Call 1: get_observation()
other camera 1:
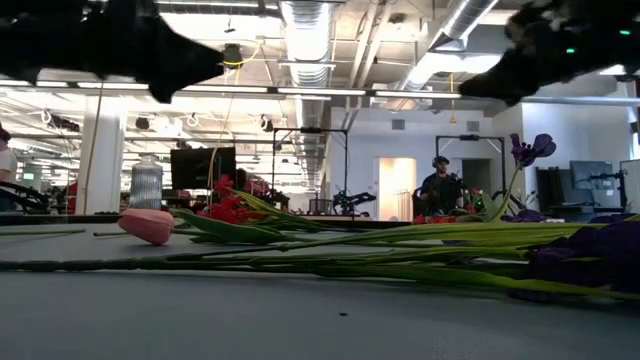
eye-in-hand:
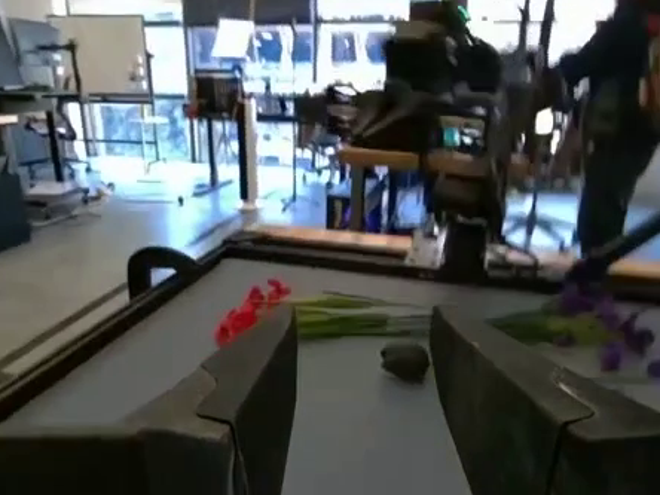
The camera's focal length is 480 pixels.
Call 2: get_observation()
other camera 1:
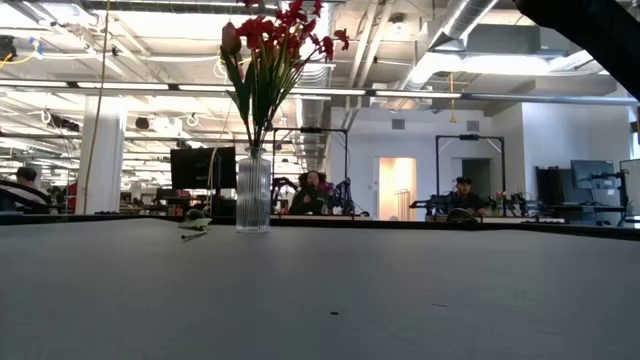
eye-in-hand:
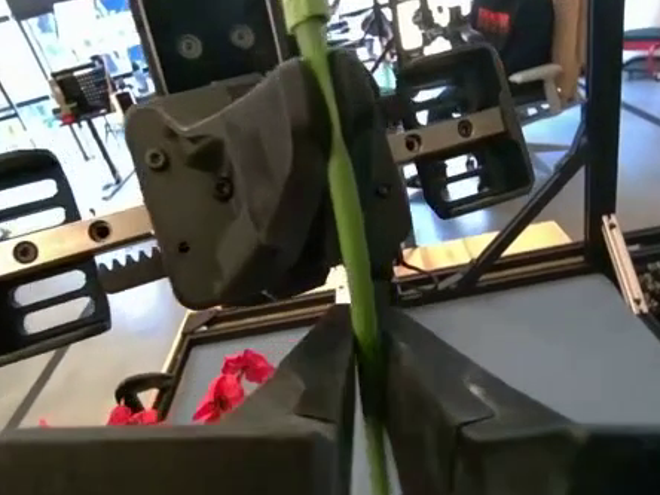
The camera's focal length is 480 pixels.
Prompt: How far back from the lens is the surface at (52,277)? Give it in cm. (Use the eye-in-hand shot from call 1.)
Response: 259

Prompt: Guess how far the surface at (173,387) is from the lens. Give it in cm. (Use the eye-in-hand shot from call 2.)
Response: 78

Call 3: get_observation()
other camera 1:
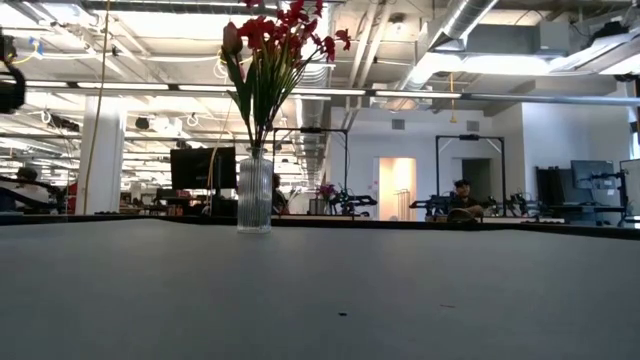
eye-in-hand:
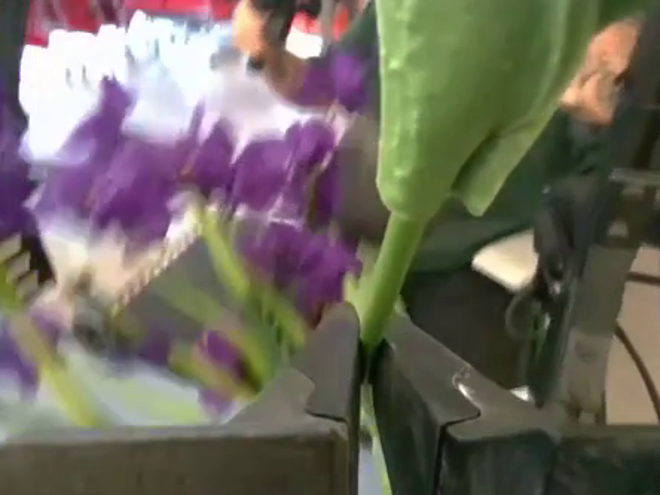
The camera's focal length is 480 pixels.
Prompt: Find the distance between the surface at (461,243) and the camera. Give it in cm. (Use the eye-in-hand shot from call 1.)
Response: 68

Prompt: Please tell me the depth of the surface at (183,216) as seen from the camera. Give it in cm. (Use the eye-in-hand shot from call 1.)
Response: 368

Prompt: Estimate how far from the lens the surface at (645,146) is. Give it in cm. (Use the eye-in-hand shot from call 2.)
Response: 306

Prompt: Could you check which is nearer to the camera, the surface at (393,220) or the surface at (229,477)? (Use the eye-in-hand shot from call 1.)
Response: surface at (229,477)

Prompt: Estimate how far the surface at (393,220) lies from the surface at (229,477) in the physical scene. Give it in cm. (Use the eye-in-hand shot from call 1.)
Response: 289

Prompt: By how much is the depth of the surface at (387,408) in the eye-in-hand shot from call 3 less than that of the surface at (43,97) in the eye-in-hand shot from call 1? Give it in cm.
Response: 335

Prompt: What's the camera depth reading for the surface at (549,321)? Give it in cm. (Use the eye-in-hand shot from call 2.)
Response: 74

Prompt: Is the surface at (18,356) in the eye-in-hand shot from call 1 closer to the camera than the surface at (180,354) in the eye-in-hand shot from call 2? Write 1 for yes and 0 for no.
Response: 0

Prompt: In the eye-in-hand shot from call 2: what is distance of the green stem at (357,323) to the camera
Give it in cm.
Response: 9

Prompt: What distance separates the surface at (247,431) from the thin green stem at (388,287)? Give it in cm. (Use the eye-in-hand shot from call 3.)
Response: 6

